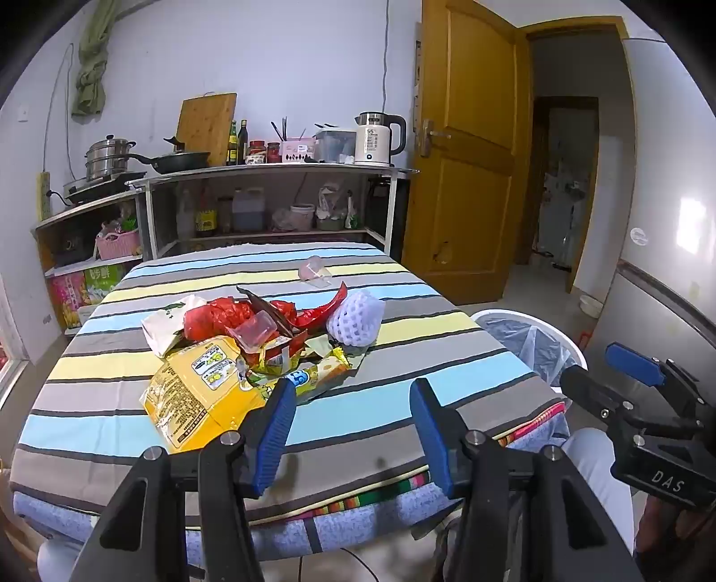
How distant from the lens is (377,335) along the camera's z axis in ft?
0.978

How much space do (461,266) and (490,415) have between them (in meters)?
1.378

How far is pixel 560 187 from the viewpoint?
8.211ft

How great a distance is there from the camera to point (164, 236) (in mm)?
988

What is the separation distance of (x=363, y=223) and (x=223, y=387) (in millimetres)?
1382

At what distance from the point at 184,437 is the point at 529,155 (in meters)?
1.926

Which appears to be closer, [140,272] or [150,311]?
[150,311]

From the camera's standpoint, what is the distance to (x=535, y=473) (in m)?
0.061

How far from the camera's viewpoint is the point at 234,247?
577mm

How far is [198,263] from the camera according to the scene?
0.491 m

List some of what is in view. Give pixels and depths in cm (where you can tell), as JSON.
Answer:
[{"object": "white bin", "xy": [536, 345], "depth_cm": 48.0}, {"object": "yellow snack bag", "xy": [197, 394], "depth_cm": 16.8}, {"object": "wooden door", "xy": [464, 157], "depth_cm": 113.5}, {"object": "white foam fruit net", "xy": [356, 323]}, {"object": "clear plastic cup", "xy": [314, 270]}, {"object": "kettle", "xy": [380, 139], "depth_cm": 92.7}]

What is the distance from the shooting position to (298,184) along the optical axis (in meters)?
1.347

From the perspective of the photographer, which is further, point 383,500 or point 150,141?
point 150,141

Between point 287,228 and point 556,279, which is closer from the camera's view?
point 287,228

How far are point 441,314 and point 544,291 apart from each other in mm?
2268

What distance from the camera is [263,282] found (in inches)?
17.09

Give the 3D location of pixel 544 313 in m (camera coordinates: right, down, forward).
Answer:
(1.364, 0.000, 1.645)

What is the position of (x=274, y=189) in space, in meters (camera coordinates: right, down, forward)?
(-0.428, -0.654, 1.305)
